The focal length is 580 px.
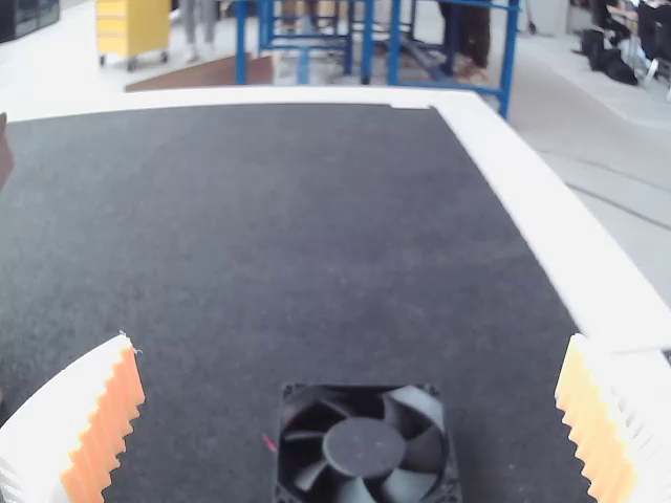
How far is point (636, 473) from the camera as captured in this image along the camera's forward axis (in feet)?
0.280

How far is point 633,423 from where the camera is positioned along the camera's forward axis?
98 mm

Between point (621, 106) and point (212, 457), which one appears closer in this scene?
point (212, 457)

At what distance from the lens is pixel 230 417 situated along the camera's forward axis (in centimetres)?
34.7

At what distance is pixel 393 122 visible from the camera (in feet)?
2.918

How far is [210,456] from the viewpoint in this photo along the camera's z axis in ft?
1.045

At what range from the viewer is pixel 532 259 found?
535mm

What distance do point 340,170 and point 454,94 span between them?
49.7 cm

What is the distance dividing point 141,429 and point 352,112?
702 mm

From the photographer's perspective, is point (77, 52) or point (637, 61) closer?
point (77, 52)

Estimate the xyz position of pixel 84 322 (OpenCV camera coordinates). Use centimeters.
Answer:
(-20.7, 4.6, 41.7)

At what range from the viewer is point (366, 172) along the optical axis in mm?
696

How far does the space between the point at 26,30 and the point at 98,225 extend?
7401 millimetres

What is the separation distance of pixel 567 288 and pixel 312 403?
11.83 inches

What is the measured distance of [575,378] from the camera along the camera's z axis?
0.391ft

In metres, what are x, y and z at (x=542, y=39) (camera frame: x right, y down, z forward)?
(2.691, -3.047, 6.838)

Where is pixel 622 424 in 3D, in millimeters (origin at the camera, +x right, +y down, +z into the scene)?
(55, 32, 98)

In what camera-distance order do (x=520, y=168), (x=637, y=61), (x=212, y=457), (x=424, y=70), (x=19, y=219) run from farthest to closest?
(x=637, y=61) > (x=424, y=70) > (x=520, y=168) > (x=19, y=219) > (x=212, y=457)

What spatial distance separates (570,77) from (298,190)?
541.4cm

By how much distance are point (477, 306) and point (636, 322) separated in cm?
16.3

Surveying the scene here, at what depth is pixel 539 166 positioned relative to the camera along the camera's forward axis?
77.3cm

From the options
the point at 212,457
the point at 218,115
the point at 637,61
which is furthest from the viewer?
the point at 637,61

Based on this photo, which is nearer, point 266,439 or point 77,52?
point 266,439
